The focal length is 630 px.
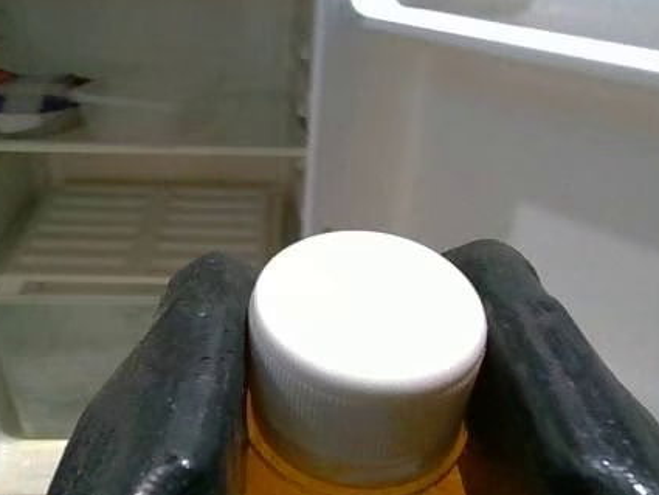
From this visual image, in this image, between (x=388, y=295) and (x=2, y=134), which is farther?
(x=2, y=134)

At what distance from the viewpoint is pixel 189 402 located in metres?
0.060

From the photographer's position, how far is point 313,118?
0.386m

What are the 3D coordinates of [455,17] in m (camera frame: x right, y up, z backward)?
(0.064, 0.118, -0.320)

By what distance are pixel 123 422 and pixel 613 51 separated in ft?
0.902

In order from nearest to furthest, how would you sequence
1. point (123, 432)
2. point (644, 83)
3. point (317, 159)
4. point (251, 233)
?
point (123, 432), point (644, 83), point (317, 159), point (251, 233)

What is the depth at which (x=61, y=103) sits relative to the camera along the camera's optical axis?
0.623 m

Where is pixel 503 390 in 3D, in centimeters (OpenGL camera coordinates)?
(1.9, -1.5, -6.9)

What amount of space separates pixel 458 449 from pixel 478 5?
296 mm

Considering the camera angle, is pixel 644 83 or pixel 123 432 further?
pixel 644 83

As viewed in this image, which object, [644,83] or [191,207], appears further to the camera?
[191,207]

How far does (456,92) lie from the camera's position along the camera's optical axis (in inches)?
15.20

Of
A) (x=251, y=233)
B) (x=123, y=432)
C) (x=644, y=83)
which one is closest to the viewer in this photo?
(x=123, y=432)

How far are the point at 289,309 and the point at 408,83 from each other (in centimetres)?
33.8

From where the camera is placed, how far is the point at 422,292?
0.246 ft

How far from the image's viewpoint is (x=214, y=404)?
61 mm

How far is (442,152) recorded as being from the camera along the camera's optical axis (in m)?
0.414

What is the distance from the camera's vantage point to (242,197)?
88.0 centimetres

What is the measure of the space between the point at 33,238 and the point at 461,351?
78.7cm

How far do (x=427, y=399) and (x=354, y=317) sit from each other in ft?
0.039

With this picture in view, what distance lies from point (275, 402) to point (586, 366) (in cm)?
3.4

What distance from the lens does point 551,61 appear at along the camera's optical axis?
0.290 m

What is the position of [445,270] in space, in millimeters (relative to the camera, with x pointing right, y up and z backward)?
(14, -3, -78)
